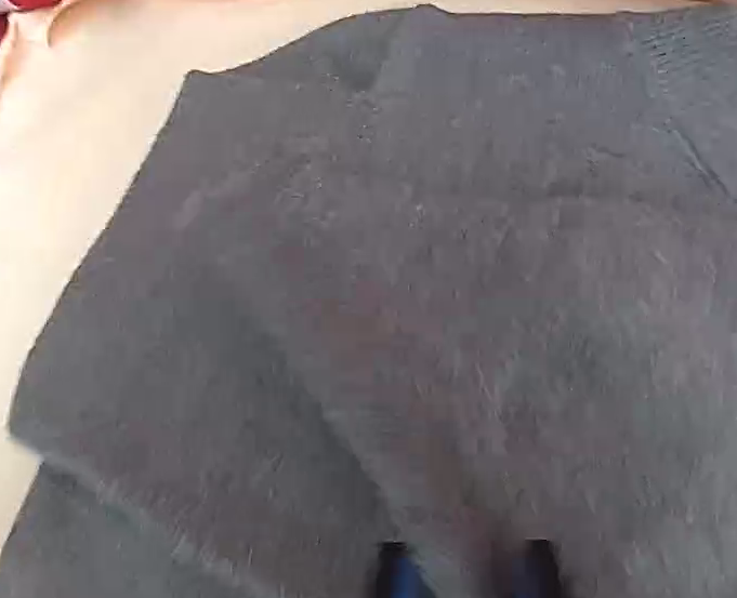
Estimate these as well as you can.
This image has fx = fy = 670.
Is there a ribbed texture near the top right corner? Yes, it is ribbed there.
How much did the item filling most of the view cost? Can't tell from the photo.
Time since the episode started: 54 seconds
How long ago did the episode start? The episode started 54 seconds ago.
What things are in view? Grey knitted garment, pale cream surface, dark gripper tips.
I'd like the distance from the camera to the grey sweater seen at (695, 361). Measure in inches. 5.2
What distance separates the folded-in sleeve seen at (435, 523) from the camera? Measure in inches. 4.9
